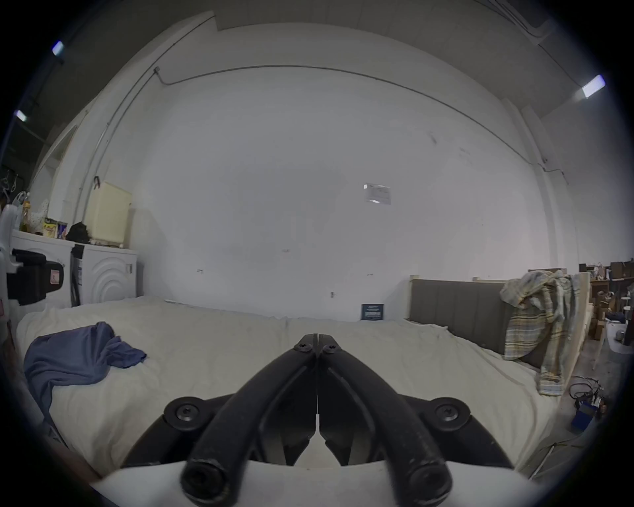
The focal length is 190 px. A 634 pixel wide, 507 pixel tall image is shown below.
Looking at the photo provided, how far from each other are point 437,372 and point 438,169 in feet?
5.889

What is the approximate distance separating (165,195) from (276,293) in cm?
130.5

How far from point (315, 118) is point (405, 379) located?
1.897m

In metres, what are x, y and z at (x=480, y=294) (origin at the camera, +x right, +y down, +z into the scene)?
(0.723, 0.182, 0.609)

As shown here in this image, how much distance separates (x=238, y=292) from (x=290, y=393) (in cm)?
131.0

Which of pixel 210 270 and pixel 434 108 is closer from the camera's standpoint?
pixel 210 270

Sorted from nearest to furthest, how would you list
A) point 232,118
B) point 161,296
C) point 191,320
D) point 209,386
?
point 209,386, point 191,320, point 161,296, point 232,118

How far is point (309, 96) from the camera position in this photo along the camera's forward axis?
144.2 centimetres

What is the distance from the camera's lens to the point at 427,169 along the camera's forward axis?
4.823ft

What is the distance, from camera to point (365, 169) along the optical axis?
1405 mm

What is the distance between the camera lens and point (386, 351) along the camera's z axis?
67.9cm

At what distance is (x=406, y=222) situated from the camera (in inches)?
54.95

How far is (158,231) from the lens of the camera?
3.985 ft

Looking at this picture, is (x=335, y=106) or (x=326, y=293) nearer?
(x=326, y=293)

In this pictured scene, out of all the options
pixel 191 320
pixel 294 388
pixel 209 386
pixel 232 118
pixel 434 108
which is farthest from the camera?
pixel 434 108

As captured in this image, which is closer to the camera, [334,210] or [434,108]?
[334,210]

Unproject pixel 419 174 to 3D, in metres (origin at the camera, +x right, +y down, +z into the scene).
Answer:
(0.936, -0.721, 1.454)

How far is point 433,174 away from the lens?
147.1 cm

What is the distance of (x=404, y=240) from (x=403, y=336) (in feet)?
2.588

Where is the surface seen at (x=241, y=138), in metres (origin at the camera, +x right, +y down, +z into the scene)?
(-0.654, -0.994, 1.343)

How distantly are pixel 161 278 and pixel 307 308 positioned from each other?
1217 mm

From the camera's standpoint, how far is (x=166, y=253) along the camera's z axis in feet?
3.964

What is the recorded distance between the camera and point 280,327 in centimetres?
94.9
